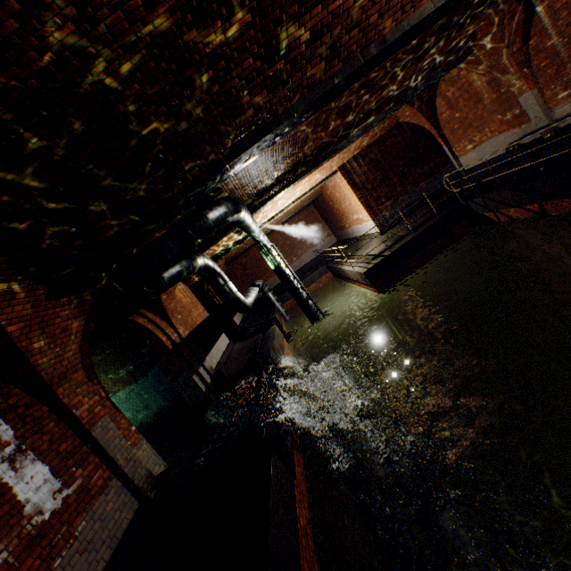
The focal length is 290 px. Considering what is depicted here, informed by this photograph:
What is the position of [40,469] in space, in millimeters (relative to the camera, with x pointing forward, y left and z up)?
(3996, 3428, -2579)

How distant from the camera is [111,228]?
4.16 meters

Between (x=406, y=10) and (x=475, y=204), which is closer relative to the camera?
(x=406, y=10)

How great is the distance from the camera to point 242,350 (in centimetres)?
1285

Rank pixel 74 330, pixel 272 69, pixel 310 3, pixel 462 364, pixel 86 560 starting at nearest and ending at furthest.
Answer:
pixel 310 3
pixel 272 69
pixel 86 560
pixel 74 330
pixel 462 364

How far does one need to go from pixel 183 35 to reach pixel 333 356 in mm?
18414

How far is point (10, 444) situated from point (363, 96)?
979 centimetres

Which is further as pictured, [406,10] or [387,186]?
[387,186]

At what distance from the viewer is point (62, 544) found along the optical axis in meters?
3.70

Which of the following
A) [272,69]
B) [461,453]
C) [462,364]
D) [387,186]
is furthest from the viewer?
[387,186]

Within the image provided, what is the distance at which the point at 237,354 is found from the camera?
12.4 m

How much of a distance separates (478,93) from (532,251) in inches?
249

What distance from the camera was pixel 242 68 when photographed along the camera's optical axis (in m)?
3.19

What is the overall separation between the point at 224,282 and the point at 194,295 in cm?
564

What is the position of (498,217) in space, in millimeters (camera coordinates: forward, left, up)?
(10773, -8030, 2576)

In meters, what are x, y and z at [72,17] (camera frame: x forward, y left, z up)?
(1.84, 1.37, 1.72)

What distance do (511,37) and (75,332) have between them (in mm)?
13845

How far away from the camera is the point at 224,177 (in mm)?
4652

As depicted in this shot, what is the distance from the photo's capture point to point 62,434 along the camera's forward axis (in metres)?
4.55

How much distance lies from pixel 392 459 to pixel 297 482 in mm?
5663

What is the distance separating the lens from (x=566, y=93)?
28.0 ft

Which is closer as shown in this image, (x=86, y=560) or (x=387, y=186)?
(x=86, y=560)

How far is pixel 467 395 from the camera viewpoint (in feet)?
33.2
